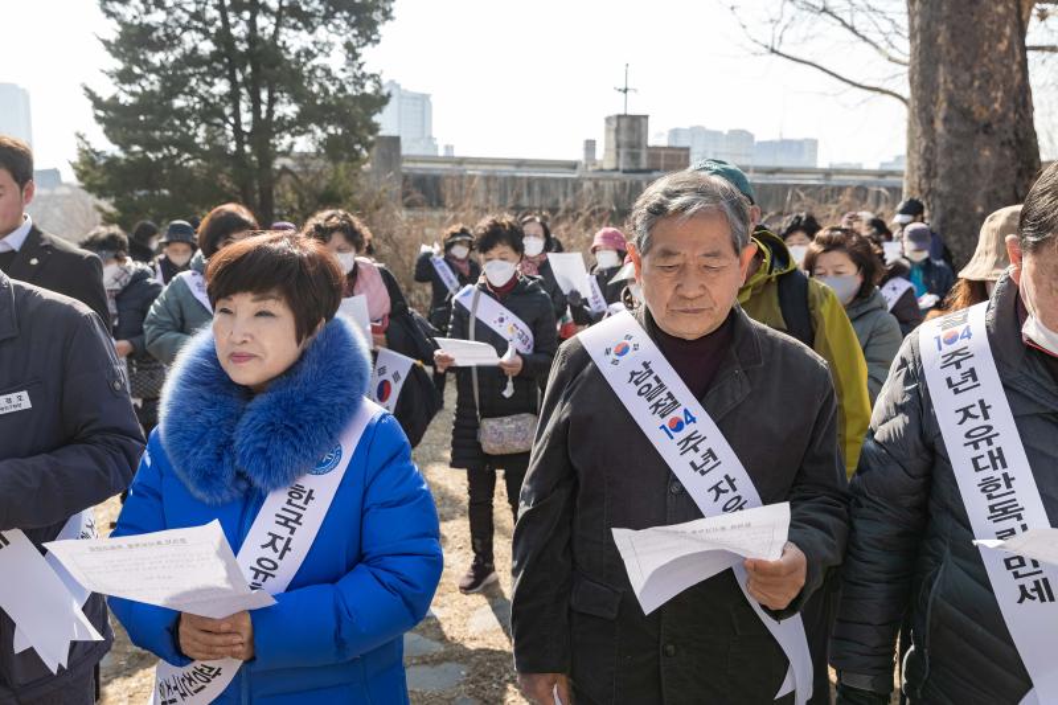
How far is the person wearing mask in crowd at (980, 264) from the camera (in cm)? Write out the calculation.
Edge pixels: (1020, 204), (954, 311)
Actual size ≈ 38.1 cm
Size in the image = √((1020 - 954)² + (311 - 204)²) = 126 px
Focal length ≈ 900 px
Distance from the camera = focal length × actual size / size in the image = 900 × 38.1 / 126 = 272.1 cm
